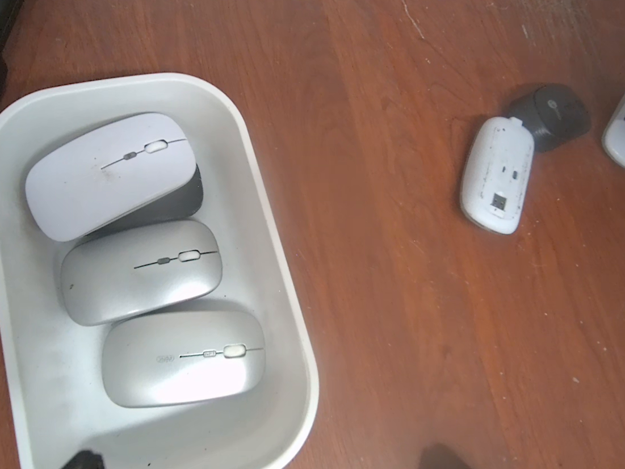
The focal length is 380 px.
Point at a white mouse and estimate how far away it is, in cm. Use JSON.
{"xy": [128, 163], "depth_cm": 25.2}
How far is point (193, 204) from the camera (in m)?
0.293
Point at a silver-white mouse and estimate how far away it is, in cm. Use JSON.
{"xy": [132, 271], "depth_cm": 26.1}
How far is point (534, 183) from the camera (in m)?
0.382
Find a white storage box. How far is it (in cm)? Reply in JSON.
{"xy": [189, 453], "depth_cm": 25.8}
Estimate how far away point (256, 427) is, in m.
0.263
